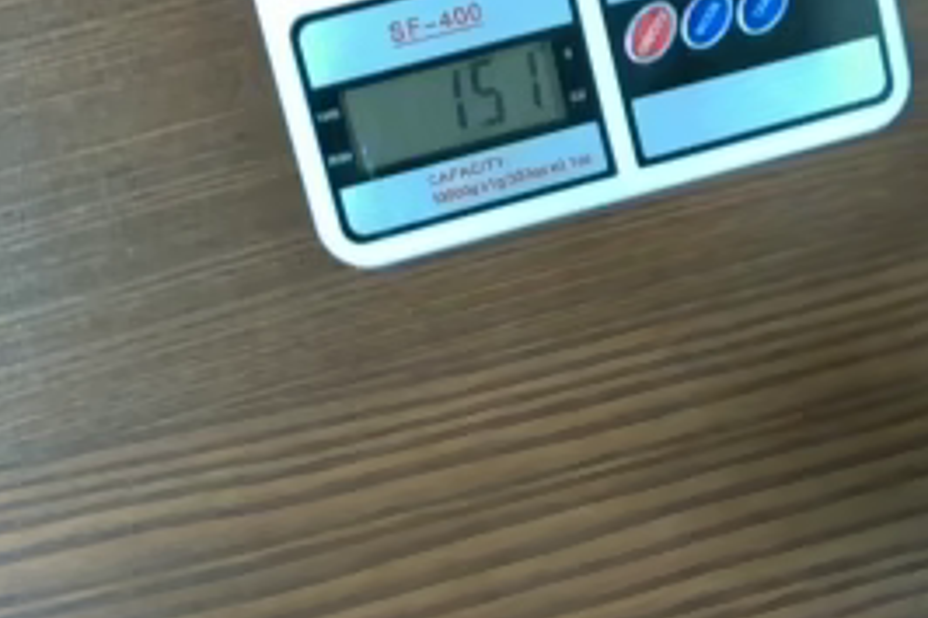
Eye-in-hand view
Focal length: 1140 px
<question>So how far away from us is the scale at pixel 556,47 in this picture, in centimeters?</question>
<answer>27.2 cm</answer>
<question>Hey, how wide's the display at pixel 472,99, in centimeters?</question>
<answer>2.0 cm</answer>
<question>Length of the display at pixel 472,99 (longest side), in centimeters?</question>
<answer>5.0 cm</answer>
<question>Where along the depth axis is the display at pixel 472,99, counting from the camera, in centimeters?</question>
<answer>27.1 cm</answer>
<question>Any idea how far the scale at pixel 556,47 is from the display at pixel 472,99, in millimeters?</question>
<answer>24 mm</answer>
